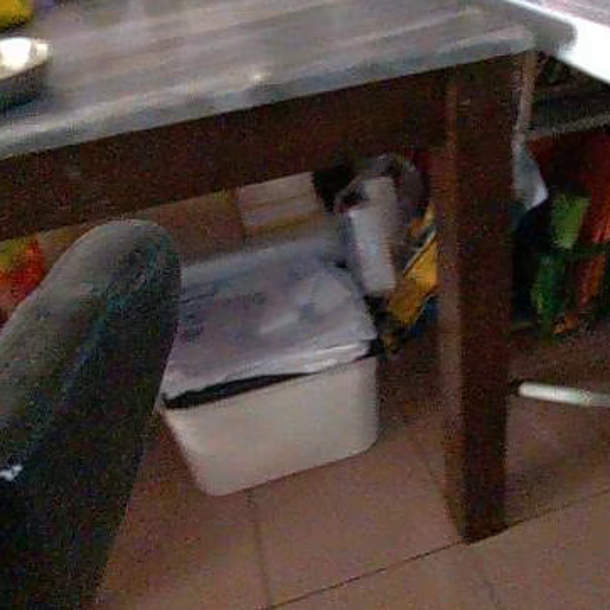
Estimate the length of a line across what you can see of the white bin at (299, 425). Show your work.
Real span: about 29.1 cm
Edge pixels: (183, 450), (376, 409)
Apparent span = sqrt((376 - 183)^2 + (450 - 409)^2) = 197 px
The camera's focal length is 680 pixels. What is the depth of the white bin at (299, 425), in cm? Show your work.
Depth = focal length * real span / apparent span = 680 * 29.1 / 197 = 100.4 cm
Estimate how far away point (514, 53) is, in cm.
55.9
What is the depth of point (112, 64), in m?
0.601
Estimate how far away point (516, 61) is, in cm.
57.6
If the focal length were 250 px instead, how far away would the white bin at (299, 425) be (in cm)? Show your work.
Depth = focal length * real span / apparent span = 250 * 29.1 / 197 = 36.9 cm
